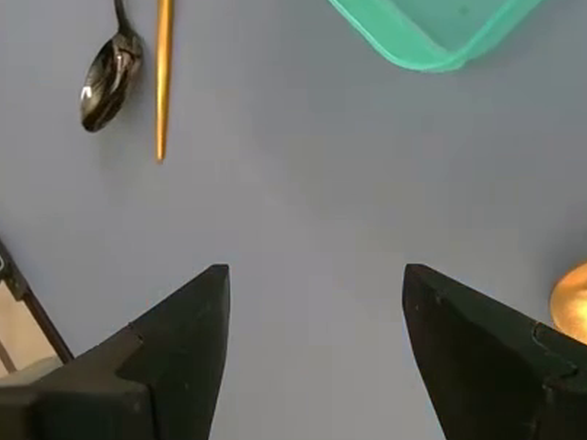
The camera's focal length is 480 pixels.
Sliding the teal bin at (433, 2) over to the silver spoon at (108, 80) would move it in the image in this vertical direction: down.
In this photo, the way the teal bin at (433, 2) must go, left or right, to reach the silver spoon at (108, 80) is left.
